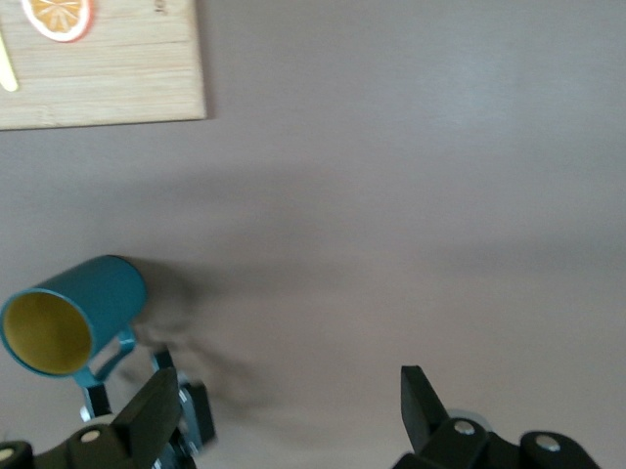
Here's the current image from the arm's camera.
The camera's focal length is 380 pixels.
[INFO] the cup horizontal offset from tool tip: left by 23 centimetres
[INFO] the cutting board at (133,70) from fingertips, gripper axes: left by 14 centimetres; up by 18 centimetres; forward by 18 centimetres
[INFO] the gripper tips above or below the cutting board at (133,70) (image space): below
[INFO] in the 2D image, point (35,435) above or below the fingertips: below
